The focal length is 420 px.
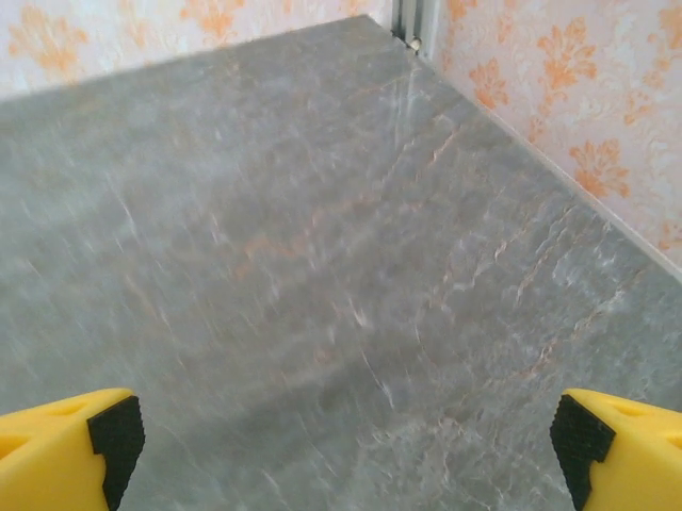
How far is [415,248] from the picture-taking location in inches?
9.73

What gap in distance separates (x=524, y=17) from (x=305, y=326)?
0.310 m

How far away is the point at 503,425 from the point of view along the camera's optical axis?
0.184m

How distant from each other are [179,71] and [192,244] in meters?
0.217

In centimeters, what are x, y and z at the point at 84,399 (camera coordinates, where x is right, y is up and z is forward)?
(-5.2, -3.0, 8.3)

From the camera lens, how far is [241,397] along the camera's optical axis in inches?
7.70

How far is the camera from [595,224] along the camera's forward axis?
0.835 ft

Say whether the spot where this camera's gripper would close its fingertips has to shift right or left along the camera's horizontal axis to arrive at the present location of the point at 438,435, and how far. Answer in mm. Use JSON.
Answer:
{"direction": "right", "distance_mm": 41}

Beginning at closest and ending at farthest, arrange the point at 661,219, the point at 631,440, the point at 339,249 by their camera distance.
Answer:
the point at 631,440 < the point at 339,249 < the point at 661,219

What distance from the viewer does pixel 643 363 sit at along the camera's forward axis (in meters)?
0.199

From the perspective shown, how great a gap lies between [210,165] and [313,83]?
0.417 feet

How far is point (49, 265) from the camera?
0.248 m

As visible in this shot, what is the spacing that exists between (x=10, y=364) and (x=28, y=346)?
0.011 metres

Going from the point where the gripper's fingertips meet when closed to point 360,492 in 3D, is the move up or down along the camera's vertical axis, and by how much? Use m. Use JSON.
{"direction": "down", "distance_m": 0.064}

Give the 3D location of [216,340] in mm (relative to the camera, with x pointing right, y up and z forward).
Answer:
(-66, -45, 214)

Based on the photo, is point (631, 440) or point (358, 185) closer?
point (631, 440)

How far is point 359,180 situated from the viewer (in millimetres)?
285

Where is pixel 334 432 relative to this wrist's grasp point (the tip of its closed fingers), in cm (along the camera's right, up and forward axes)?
(-0.5, -4.5, 9.1)

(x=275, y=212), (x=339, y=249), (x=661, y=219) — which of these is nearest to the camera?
(x=339, y=249)

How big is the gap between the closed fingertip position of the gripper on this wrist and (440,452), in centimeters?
10.7

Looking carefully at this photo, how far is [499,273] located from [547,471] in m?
0.101

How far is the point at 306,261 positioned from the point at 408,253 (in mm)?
60

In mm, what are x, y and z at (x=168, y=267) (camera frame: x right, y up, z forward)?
(-104, -9, 244)

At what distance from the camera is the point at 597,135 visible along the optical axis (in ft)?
1.033

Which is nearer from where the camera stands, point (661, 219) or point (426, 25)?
point (661, 219)

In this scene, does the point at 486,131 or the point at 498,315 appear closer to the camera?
the point at 498,315

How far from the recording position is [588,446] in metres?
0.081
